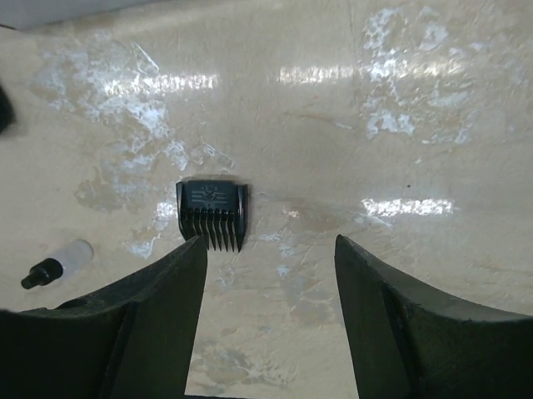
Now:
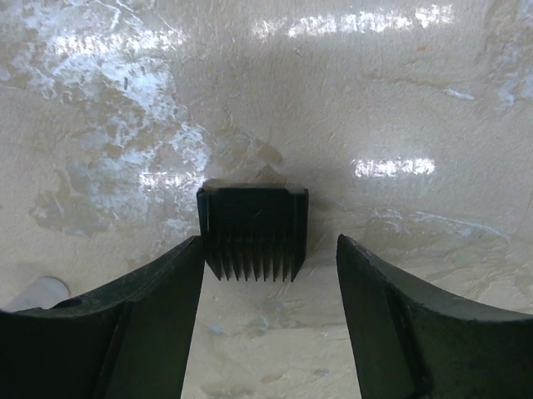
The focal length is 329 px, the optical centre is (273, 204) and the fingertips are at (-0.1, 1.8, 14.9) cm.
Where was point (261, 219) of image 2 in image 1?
[216, 202]
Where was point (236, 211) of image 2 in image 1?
[200, 196]
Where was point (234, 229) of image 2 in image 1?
[199, 209]
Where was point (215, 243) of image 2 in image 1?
[187, 217]
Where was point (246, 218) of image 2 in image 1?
[207, 201]
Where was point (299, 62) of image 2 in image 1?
[242, 104]
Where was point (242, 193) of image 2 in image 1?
[204, 184]
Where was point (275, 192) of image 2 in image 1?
[225, 184]
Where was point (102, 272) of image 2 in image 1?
[115, 238]
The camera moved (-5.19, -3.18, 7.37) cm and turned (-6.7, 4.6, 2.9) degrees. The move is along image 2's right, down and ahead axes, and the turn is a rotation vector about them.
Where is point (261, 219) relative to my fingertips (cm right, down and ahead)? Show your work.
In image 1: (216, 202)
Lens distortion: small
Without the rotation = (216, 202) rotated by (6.7, -4.6, -2.9) degrees = (187, 167)
Disparity in x = 187 − 261 = -74 px
Pixels from centre = 187 − 273 = -86 px
Depth = (focal length × move right − pixels from centre × move ahead) ÷ disparity = (329 × (-5.19) − (-86) × 7.37) ÷ (-74) = (-1707.51 − (-633.82)) ÷ (-74) = -1073.69 ÷ (-74) = 14.5 cm
Right of the camera = (x − centre x) × depth ÷ focal length = (261 − 273) × 14.5 ÷ 329 = -0.5 cm
Down from the camera = (y − centre y) × depth ÷ focal length = (219 − 204) × 14.5 ÷ 329 = 0.7 cm
Offset = (right, down, depth) − fingertips = (-0.5, 0.7, 14.5) − (-0.1, 1.8, 14.9) = (-0.4, -1.1, -0.4) cm
Between the fingers? maybe
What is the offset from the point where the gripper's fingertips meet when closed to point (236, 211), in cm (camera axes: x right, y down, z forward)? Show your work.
In image 1: (200, 196)
Lens distortion: small
Without the rotation = (200, 196) rotated by (6.7, -4.6, -2.9) degrees = (170, 161)
Disparity in x = 170 − 236 = -66 px
Pixels from centre = 170 − 273 = -103 px
Depth = (focal length × move right − pixels from centre × move ahead) ÷ disparity = (329 × (-5.19) − (-103) × 7.37) ÷ (-66) = (-1707.51 − (-759.11)) ÷ (-66) = -948.4 ÷ (-66) = 14.4 cm
Right of the camera = (x − centre x) × depth ÷ focal length = (236 − 273) × 14.4 ÷ 329 = -1.6 cm
Down from the camera = (y − centre y) × depth ÷ focal length = (211 − 204) × 14.4 ÷ 329 = 0.3 cm
Offset = (right, down, depth) − fingertips = (-1.6, 0.3, 14.4) − (-0.1, 1.8, 14.9) = (-1.5, -1.5, -0.5) cm
Between the fingers? maybe
